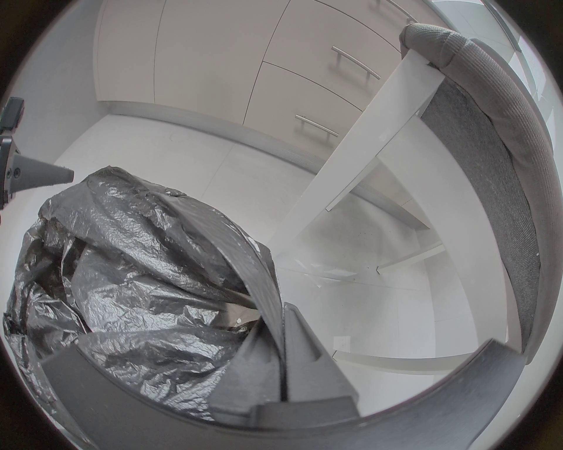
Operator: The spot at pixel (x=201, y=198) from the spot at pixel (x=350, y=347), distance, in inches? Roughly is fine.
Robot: 25 in
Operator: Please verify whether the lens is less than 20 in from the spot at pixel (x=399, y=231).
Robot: Nope
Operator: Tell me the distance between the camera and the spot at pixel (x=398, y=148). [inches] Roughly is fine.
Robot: 3 in
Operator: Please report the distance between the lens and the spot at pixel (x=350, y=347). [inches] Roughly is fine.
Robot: 14 in
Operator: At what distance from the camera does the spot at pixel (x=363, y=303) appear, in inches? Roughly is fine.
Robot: 17 in
